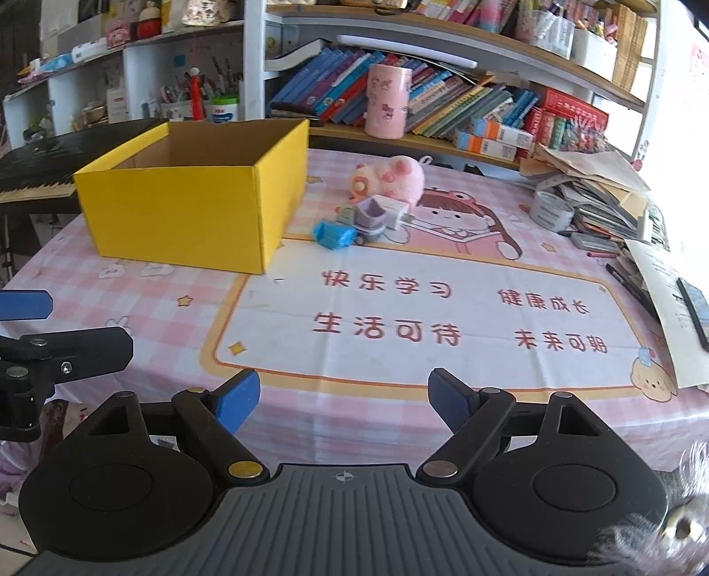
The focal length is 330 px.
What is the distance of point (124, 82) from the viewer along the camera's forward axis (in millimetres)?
681

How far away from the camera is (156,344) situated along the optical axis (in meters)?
0.26

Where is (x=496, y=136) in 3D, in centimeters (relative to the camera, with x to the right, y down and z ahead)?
(34.7, -35.4, 62.4)

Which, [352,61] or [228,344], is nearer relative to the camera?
[228,344]

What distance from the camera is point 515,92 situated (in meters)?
0.62

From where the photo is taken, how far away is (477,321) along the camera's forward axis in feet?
1.01

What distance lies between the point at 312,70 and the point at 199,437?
0.79 meters

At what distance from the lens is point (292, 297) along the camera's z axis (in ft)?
1.03

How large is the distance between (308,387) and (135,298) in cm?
20.6

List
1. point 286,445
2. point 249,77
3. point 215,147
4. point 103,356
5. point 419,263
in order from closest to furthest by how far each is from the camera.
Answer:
point 103,356 < point 286,445 < point 419,263 < point 215,147 < point 249,77

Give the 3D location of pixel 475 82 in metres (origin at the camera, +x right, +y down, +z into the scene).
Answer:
(0.318, -0.504, 0.623)

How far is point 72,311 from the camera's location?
0.27 meters

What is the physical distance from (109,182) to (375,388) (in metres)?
0.33

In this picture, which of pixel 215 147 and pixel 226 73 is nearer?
pixel 215 147

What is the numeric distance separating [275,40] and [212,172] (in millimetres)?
702

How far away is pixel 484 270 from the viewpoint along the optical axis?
37.5 centimetres

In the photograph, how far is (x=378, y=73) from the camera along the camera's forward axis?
0.56 meters
